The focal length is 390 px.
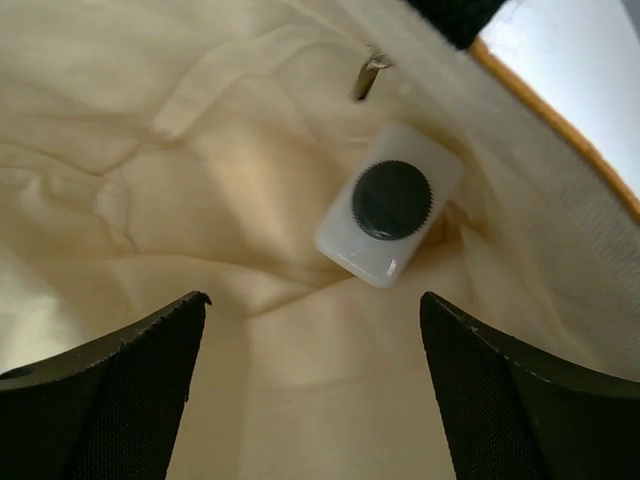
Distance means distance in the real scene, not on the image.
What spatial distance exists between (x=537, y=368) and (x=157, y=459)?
9.8 cm

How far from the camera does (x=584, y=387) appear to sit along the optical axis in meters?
0.065

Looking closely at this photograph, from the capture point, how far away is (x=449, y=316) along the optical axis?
117 millimetres

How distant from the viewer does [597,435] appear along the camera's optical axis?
5.6 cm

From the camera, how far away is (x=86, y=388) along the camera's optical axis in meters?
0.073

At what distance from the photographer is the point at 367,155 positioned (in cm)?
19.1

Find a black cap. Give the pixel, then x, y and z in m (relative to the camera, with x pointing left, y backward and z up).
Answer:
[390,203], at (-0.033, -0.184, 0.019)

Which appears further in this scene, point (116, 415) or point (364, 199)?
point (364, 199)

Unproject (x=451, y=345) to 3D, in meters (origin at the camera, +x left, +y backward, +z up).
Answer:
(-0.039, -0.115, -0.030)

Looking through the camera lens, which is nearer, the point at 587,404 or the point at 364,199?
the point at 587,404

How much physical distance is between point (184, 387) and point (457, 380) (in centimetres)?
8.5

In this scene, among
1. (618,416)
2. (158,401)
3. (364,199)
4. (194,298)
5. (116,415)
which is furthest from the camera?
(364,199)

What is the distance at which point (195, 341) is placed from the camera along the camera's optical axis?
0.137 m

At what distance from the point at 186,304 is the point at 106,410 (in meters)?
0.051

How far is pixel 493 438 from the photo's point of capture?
8.8cm

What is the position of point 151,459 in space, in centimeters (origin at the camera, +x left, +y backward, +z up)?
(4.4, -10.2, -5.7)

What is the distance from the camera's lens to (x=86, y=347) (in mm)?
88
